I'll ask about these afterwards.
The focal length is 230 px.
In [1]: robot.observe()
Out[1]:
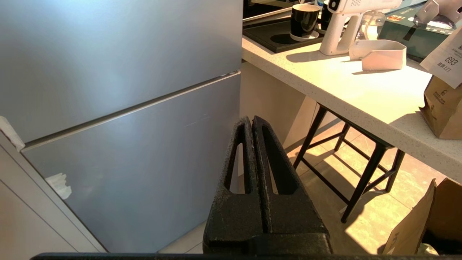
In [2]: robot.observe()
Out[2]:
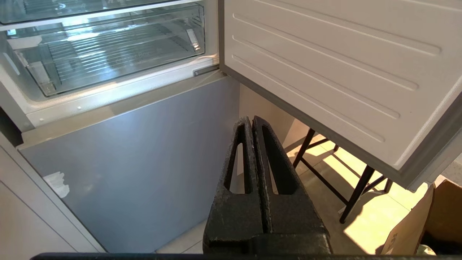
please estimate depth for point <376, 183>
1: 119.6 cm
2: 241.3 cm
1
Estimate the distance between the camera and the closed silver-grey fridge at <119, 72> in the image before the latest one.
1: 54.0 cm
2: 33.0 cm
1
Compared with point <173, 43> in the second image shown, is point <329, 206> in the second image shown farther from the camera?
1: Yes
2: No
1
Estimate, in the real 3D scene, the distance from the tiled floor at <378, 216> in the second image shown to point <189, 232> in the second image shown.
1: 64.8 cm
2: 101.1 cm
2
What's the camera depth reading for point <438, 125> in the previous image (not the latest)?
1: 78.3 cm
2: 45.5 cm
2
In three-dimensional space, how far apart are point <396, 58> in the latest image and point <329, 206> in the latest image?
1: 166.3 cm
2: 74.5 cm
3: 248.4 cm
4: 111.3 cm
4
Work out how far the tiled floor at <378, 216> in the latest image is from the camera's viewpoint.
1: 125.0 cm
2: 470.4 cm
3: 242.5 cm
1
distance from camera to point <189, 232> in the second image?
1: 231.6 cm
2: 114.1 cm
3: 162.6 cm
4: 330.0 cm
2
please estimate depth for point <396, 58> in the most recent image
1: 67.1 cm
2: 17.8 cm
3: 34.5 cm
3
